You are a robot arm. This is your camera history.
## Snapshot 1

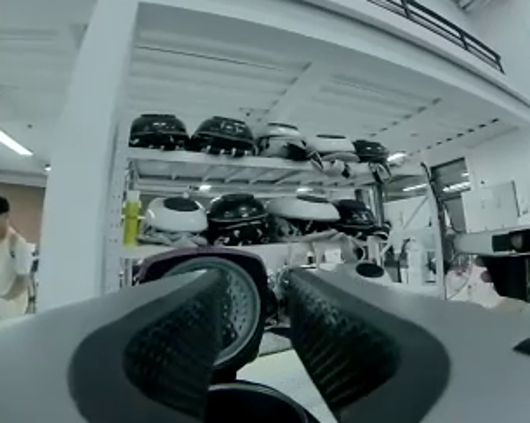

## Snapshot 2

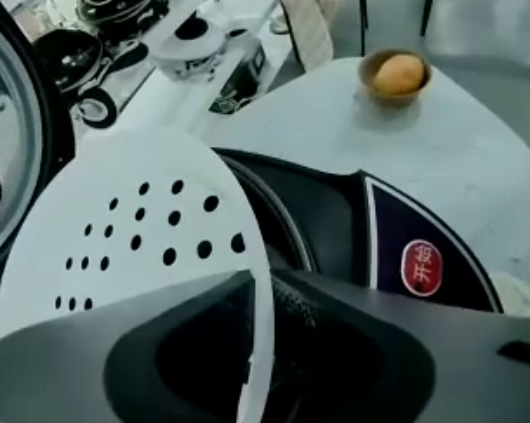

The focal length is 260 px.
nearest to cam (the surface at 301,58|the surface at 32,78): The surface at 32,78.
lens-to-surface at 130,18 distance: 77 cm.
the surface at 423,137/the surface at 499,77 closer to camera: The surface at 423,137.
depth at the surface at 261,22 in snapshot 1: 124 cm.
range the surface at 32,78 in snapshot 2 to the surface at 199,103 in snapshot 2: 109 cm.
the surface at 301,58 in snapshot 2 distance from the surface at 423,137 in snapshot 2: 136 cm.
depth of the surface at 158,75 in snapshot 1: 209 cm.
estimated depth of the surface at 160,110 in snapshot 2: 125 cm.
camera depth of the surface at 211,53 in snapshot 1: 183 cm.
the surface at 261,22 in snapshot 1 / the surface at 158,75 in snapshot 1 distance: 130 cm.
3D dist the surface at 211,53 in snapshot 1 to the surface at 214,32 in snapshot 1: 61 cm.
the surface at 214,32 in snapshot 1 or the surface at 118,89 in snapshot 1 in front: The surface at 118,89 in snapshot 1.
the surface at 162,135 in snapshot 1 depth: 109 cm.
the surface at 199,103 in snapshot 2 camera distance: 116 cm.
